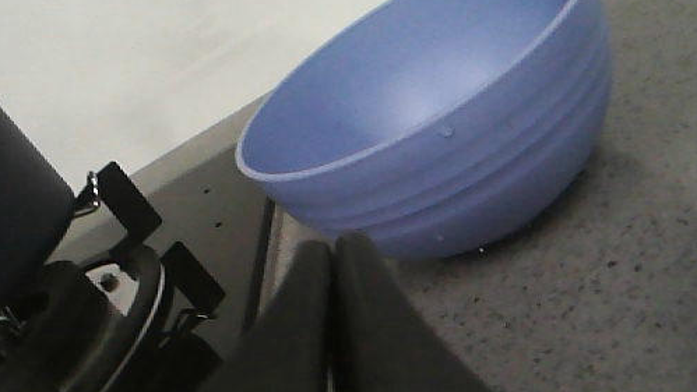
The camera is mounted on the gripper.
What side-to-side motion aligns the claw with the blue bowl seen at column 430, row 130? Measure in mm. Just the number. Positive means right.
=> 26
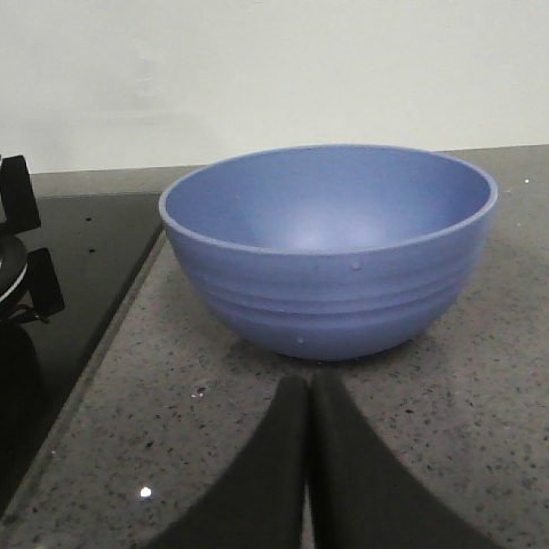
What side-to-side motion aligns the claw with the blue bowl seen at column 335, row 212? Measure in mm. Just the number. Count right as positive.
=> 16
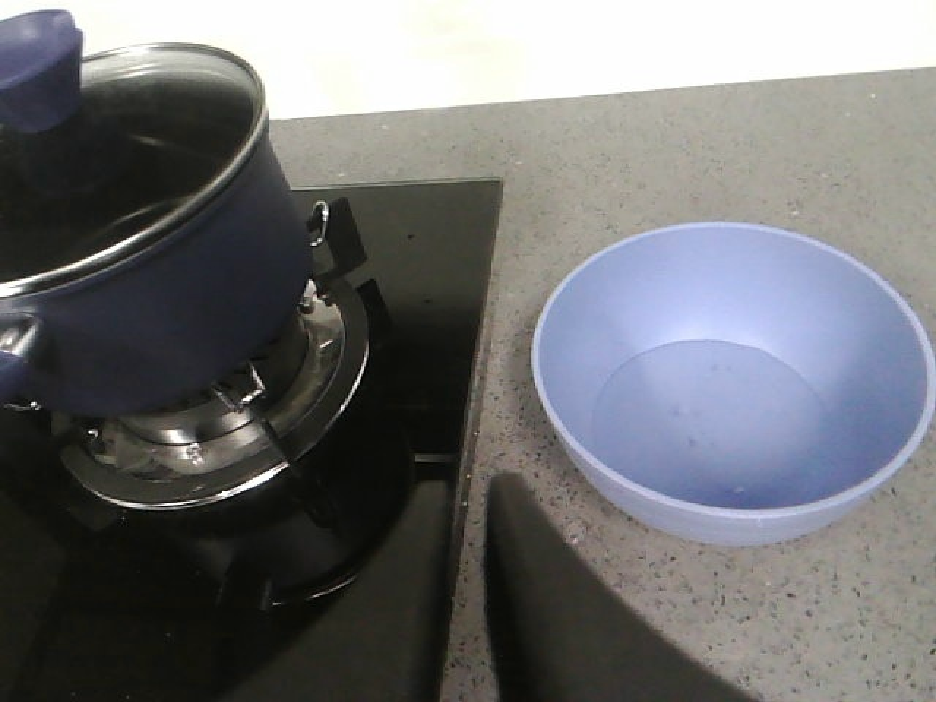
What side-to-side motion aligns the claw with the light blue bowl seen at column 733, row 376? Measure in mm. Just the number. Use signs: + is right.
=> 130
